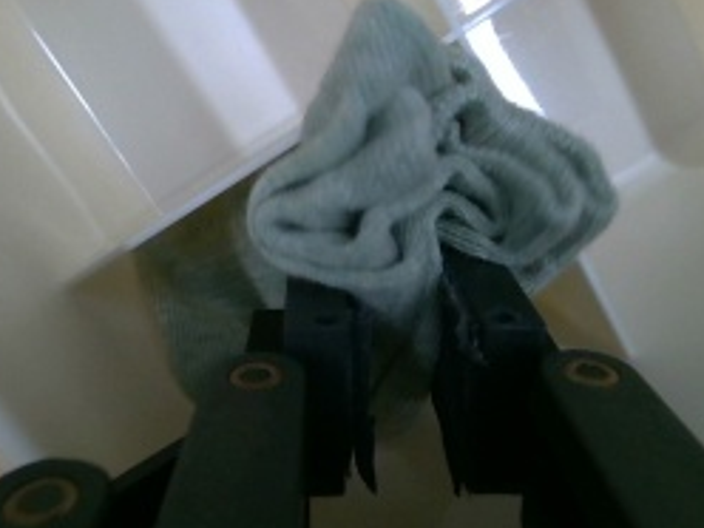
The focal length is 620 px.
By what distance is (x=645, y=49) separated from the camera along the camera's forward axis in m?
0.137

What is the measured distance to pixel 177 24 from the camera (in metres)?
0.124

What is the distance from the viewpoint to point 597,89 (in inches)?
5.45

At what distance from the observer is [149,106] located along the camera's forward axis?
0.417 feet

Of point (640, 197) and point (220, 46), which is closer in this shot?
point (220, 46)

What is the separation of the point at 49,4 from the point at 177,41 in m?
0.026

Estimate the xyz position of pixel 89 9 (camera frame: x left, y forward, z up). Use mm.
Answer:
(53, 121, 52)

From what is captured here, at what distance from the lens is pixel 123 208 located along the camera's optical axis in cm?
13.1

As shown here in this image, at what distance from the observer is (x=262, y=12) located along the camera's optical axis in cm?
12.5

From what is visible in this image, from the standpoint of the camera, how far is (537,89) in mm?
136

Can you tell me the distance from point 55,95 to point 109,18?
0.019 m

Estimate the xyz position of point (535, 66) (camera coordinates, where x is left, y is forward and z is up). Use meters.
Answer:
(-0.040, 0.135, 0.044)

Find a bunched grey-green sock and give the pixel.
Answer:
(424, 183)

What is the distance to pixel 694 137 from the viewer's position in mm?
145

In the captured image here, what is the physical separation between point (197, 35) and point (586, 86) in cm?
8.6

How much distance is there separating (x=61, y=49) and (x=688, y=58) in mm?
137

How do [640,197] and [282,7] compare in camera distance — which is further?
[640,197]
